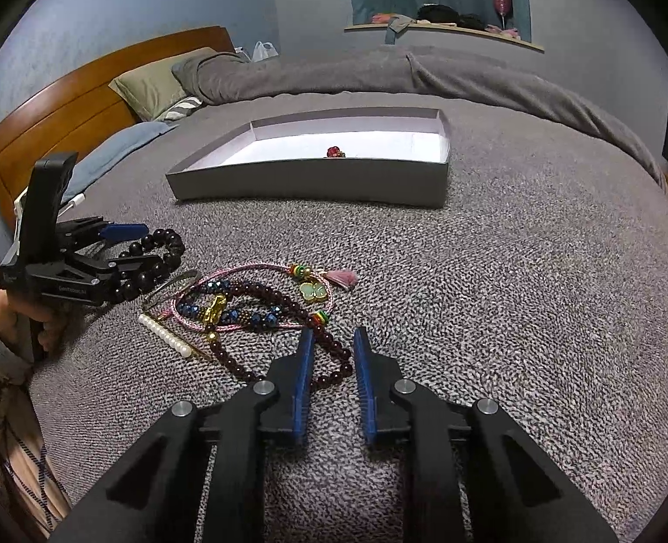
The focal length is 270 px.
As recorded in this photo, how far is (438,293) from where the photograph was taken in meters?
0.127

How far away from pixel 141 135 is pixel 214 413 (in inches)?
40.96

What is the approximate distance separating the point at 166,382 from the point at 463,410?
0.133 meters

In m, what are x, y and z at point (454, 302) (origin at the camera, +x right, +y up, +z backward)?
(0.059, -0.015, -0.122)

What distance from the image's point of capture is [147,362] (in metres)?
0.117

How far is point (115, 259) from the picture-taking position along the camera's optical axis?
160 millimetres

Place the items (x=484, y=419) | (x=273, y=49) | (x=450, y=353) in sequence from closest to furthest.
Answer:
(x=484, y=419) < (x=450, y=353) < (x=273, y=49)

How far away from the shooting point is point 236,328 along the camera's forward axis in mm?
127

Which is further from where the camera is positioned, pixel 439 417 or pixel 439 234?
pixel 439 234

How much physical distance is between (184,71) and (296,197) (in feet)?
4.251

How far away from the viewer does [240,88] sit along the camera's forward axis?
0.821 m

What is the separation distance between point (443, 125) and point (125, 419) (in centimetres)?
38.2

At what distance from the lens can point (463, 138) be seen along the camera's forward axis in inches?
11.57

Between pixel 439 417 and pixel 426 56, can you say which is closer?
pixel 439 417

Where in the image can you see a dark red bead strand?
(335, 357)

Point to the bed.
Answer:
[509, 291]

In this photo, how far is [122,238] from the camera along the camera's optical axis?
22.2cm

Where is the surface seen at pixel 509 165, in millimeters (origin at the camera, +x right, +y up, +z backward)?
(190, 115, -229)

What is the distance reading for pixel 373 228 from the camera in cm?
17.1
